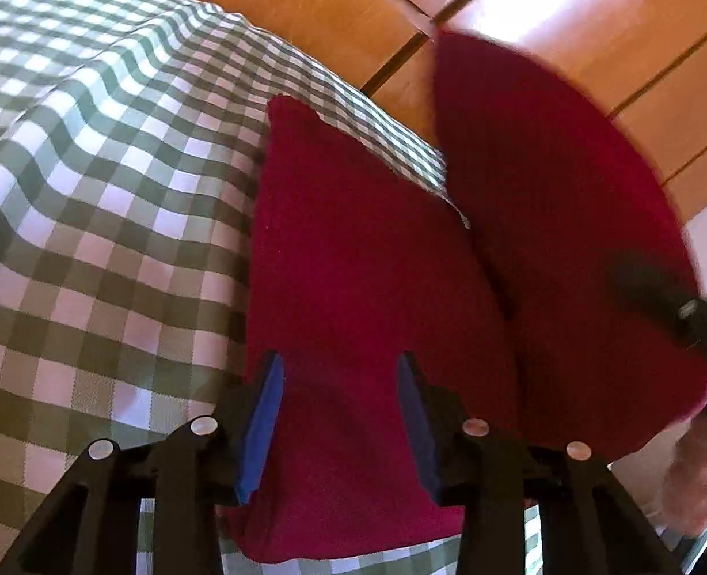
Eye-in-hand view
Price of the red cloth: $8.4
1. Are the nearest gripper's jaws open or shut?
The nearest gripper's jaws are open.
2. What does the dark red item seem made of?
Fabric.
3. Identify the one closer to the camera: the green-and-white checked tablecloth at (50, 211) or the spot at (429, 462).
the spot at (429, 462)
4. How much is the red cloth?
The red cloth costs $8.4.
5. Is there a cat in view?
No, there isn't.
